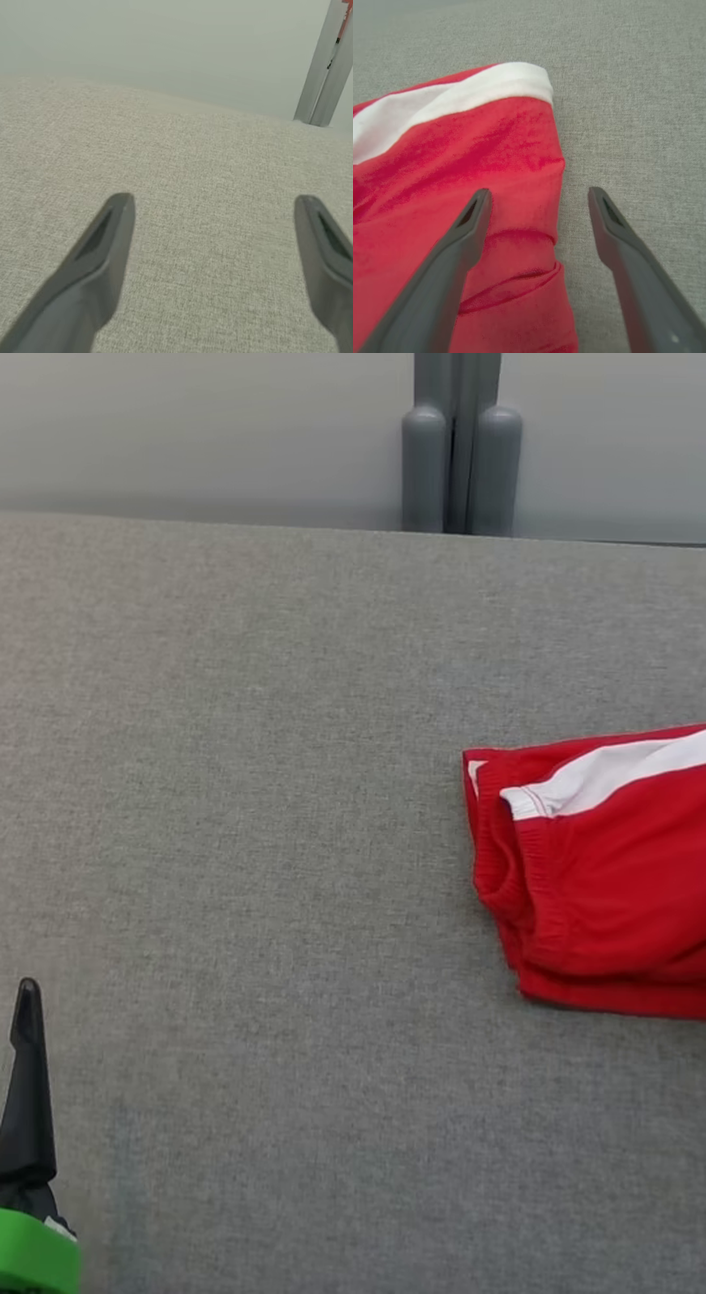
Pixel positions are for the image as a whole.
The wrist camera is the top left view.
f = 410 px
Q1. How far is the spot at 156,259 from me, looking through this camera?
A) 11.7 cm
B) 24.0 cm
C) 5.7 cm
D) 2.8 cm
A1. B)

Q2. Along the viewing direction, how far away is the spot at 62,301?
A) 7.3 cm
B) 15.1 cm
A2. A)

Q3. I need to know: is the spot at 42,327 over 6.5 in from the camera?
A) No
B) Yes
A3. A)

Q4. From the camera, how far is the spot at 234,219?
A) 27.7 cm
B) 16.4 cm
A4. A)

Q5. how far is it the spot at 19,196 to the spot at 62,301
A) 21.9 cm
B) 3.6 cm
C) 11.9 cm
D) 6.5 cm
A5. A)

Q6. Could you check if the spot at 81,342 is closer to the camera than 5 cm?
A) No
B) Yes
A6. A)

